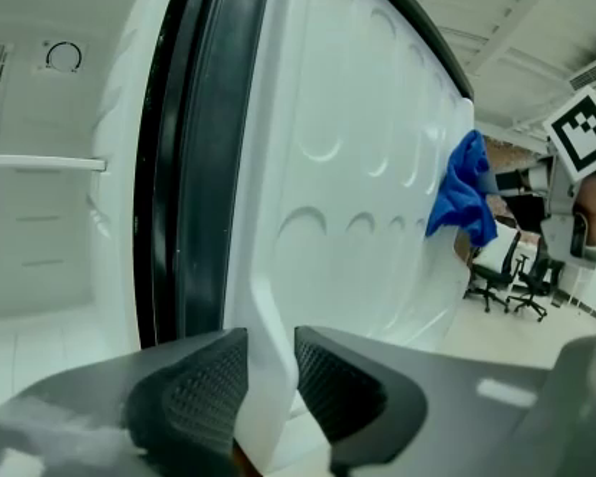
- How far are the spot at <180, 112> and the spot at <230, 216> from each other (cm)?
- 5.1 centimetres.
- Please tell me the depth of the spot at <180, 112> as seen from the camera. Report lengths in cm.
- 7.3 centimetres.
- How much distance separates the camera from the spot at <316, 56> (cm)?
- 10.7 centimetres.
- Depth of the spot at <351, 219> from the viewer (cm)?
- 16.5 centimetres.
